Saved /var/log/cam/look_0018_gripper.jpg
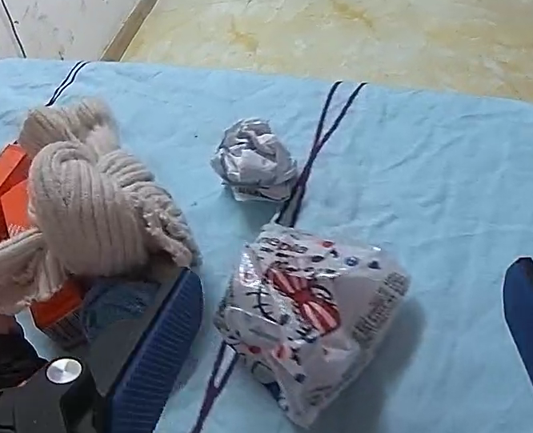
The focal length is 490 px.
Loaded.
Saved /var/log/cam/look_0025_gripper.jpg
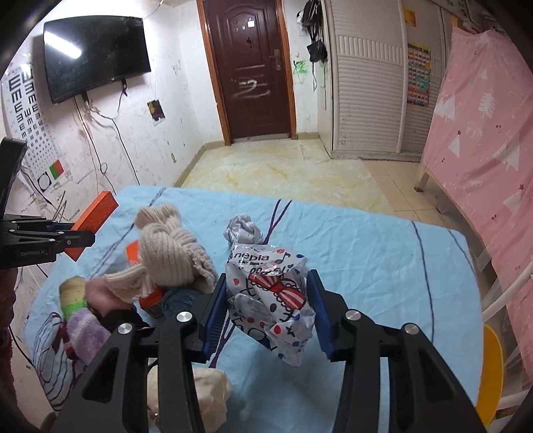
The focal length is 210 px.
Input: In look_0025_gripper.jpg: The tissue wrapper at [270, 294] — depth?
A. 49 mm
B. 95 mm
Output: B
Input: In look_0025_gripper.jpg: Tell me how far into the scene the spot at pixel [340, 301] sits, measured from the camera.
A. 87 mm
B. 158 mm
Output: A
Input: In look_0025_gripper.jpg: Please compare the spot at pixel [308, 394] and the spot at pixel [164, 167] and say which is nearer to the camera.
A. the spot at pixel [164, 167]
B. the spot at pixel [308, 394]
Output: B
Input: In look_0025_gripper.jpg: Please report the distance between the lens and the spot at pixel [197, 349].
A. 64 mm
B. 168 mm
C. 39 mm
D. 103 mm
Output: A
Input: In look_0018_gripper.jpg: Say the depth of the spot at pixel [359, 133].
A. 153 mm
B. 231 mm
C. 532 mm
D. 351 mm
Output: B
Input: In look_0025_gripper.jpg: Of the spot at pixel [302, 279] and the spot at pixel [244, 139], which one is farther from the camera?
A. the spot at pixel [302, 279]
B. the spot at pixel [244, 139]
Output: B
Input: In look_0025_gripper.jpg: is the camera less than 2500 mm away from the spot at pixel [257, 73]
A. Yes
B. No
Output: A
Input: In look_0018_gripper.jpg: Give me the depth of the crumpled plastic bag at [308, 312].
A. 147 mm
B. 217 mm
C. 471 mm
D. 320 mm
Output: A
